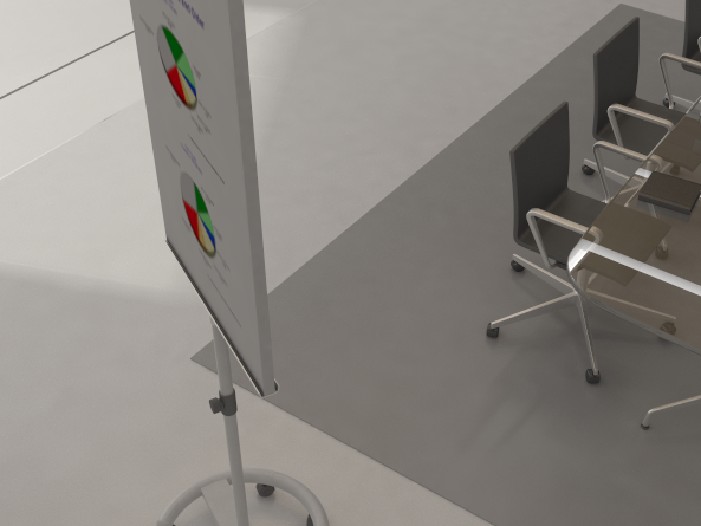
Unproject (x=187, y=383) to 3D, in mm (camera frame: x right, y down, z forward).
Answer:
(-595, 442, 3903)

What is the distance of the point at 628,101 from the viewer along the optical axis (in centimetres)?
458

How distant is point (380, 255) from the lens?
4.46 m

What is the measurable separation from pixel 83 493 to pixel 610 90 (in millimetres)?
2612

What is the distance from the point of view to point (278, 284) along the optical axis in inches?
170

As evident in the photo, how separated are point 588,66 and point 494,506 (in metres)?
3.09

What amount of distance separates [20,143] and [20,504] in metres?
2.02

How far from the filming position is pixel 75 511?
137 inches

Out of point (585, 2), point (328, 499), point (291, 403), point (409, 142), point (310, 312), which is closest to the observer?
point (328, 499)

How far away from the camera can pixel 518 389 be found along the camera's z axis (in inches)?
151

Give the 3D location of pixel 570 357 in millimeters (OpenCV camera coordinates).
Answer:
(840, 362, 3962)

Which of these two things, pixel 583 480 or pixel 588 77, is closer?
pixel 583 480

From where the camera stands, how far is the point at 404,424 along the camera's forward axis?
3.72 m

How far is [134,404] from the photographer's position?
383 centimetres

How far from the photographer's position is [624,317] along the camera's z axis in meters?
3.09

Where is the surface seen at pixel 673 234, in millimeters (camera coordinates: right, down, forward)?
(1059, -93, 3378)

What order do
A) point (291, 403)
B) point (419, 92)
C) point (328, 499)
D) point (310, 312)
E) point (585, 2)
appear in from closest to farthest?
point (328, 499)
point (291, 403)
point (310, 312)
point (419, 92)
point (585, 2)

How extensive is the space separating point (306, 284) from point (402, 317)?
1.44 ft

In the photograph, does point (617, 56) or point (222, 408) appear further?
point (617, 56)

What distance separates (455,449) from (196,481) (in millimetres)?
883

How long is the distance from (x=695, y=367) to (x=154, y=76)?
2.43m

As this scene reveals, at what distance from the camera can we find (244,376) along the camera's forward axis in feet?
12.9

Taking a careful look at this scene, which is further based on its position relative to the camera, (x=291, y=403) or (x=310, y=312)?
(x=310, y=312)
